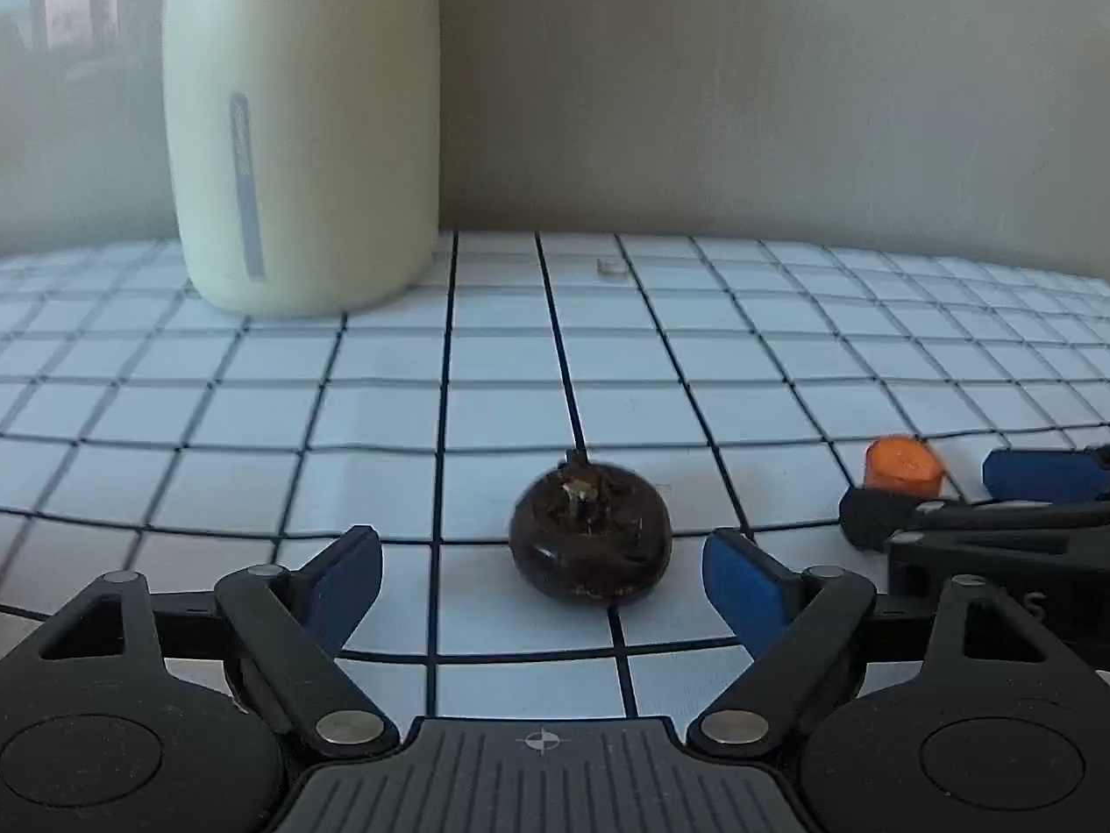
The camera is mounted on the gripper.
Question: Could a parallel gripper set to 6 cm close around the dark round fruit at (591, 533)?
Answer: yes

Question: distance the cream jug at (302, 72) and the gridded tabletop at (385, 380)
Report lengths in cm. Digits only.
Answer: 12.9

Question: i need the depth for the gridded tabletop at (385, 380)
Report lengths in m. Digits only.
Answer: 0.255

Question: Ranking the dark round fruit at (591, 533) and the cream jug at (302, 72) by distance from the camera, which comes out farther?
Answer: cream jug

